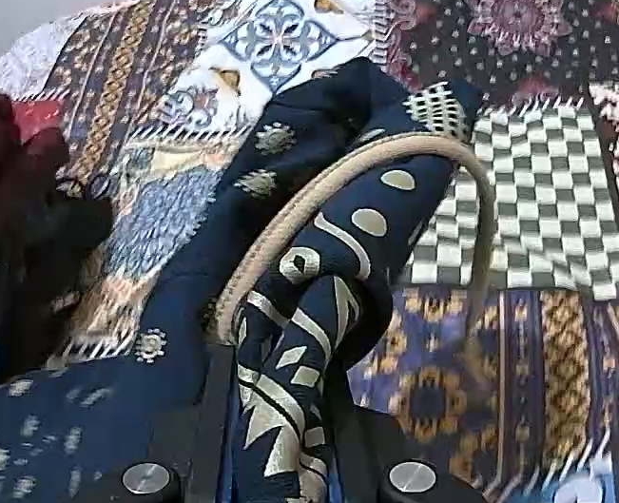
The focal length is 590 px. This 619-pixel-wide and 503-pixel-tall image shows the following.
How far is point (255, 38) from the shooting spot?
55.8cm

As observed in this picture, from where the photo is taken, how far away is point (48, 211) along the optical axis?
442 mm

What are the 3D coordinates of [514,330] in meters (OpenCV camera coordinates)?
(0.118, 0.046, 0.320)

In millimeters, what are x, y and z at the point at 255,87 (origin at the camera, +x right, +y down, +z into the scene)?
(-51, -157, 543)

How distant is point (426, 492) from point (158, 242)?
1.136ft

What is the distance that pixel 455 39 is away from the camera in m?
0.520

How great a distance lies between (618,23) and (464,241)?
0.324 m

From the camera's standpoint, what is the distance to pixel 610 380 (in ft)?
0.909

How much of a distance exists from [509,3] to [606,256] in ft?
0.995

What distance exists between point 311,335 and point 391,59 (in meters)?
0.466

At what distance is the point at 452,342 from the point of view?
32.5cm

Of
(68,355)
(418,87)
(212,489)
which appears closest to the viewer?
(212,489)

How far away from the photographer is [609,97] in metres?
0.445

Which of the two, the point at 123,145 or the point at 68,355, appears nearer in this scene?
the point at 68,355

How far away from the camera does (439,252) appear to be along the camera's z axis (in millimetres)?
360

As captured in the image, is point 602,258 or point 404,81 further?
point 404,81

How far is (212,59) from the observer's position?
0.551 meters

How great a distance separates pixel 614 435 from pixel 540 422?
5.1cm

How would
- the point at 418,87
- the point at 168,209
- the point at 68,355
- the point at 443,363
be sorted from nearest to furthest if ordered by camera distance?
the point at 443,363
the point at 68,355
the point at 168,209
the point at 418,87

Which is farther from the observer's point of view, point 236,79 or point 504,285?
point 236,79

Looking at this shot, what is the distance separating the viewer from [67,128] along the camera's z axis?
1.899ft

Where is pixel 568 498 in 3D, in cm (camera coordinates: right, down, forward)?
(11.6, 11.0, 22.6)

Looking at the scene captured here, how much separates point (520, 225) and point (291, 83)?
0.877 feet
